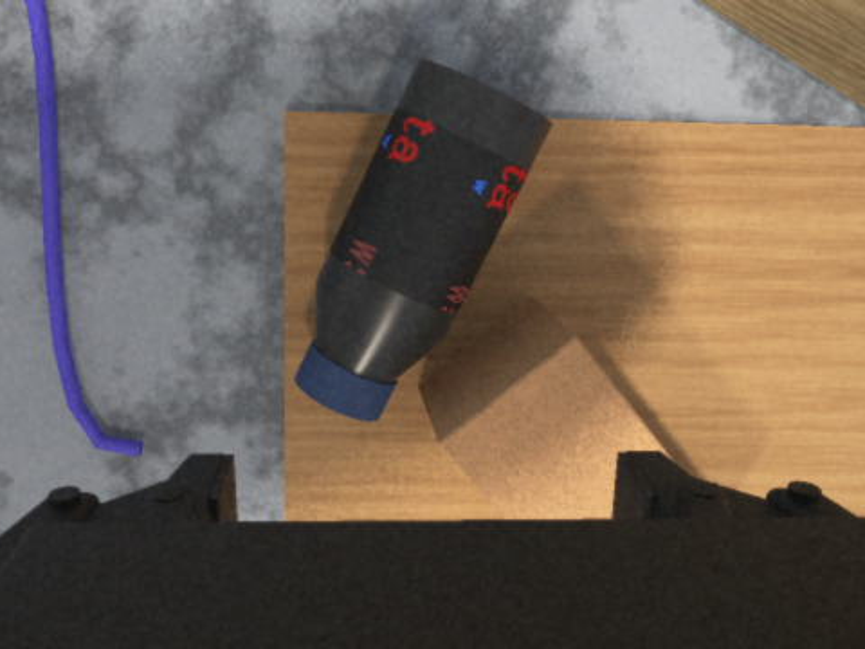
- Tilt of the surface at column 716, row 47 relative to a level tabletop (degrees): 0
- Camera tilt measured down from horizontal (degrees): 73
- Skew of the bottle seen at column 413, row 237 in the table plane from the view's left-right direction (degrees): 63
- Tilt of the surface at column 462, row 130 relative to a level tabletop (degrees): 13
